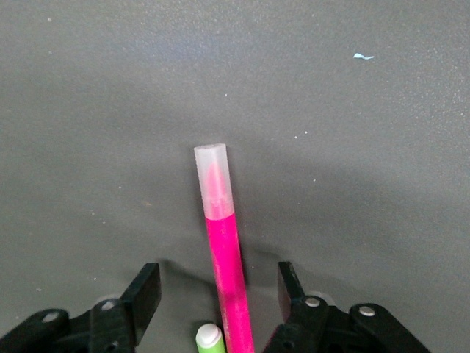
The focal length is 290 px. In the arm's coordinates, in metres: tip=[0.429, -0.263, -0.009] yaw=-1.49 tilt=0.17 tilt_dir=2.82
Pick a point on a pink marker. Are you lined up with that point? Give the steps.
Pink marker: pixel (220, 243)
Going straight down, the gripper lands at: (219, 287)
Error right in the image ≈ 0.004 m
Error up in the image ≈ 0.034 m
Image right, in the arm's axes = (cos(yaw), sin(yaw)) = (cos(-1.49), sin(-1.49)) = (0.081, -0.997)
Image up, in the arm's axes = (-sin(yaw), cos(yaw)) = (0.997, 0.081)
Move = error right × image right + error up × image up = 0.004 × (0.081, -0.997) + 0.034 × (0.997, 0.081) = (0.034, -0.001) m
Target = tip + move = (0.429, -0.263) + (0.034, -0.001) = (0.463, -0.264) m
Distance to move = √(0.034² + (-0.001)²) = 0.034 m
Lined up (within 0.02 m)? 0.034 ≥ 0.02, so no
